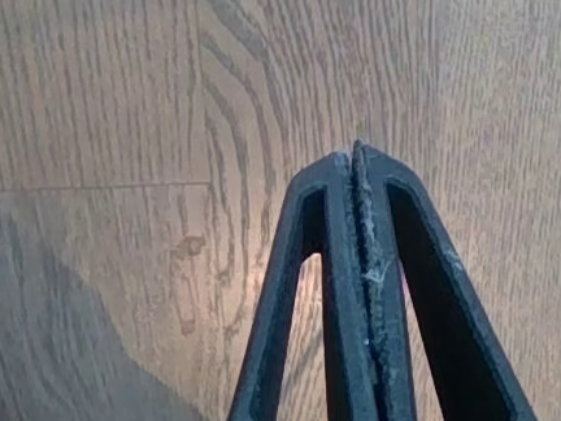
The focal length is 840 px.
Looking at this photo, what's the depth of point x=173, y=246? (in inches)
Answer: The camera sees point x=173, y=246 at a depth of 19.2 in.
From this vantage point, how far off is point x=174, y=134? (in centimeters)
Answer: Point x=174, y=134 lies at roughly 46.2 cm from the camera.
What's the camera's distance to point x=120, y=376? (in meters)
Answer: Measured from the camera, point x=120, y=376 is 0.524 m away.
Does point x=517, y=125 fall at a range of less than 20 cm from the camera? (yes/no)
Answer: No.
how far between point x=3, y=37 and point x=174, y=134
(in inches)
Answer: As the crow flies, point x=3, y=37 to point x=174, y=134 is 4.1 in.
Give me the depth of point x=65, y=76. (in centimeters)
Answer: In this image, the depth of point x=65, y=76 is roughly 45.0 cm.
